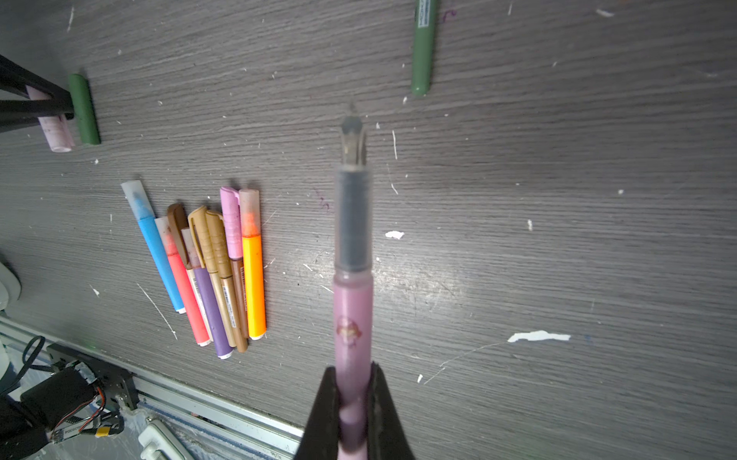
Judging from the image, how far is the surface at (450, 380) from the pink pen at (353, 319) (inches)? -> about 6.7in
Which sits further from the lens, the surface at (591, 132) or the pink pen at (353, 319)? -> the surface at (591, 132)
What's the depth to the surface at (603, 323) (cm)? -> about 15.4cm
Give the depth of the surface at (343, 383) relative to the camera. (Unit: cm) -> about 8.1cm
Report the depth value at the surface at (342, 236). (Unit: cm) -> about 7.1cm
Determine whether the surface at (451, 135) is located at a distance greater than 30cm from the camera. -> no
